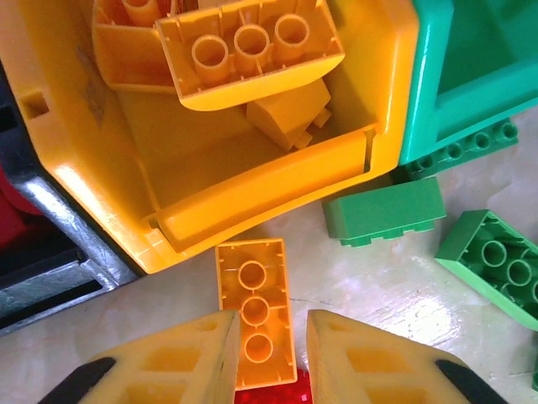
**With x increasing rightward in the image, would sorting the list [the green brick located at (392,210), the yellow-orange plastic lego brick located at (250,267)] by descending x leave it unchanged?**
yes

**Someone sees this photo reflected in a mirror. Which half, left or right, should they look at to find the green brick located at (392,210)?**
left

